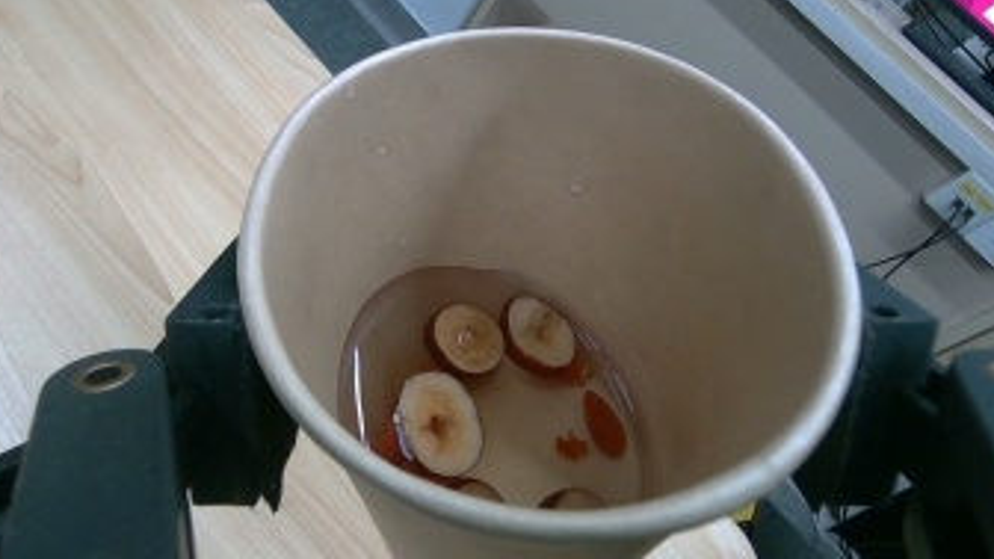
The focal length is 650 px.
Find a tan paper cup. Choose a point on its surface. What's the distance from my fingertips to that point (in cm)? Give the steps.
Where the fingertips would meet: pixel (513, 241), depth ≈ 11.2 cm
Tan paper cup: pixel (539, 152), depth ≈ 11.5 cm
Ahead = object depth - fingertip depth = 11.5 - 11.2 = 0.3 cm
Right of the fingertips ≈ 0.5 cm
Down from the fingertips ≈ -1.6 cm
Distance = sqrt(ahead^2 + right^2 + down^2) = sqrt(0.3^2 + 0.5^2 + (-1.6)^2) = 1.7 cm
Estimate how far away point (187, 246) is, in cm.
30.3
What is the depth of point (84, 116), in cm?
31.6
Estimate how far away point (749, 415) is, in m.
0.079
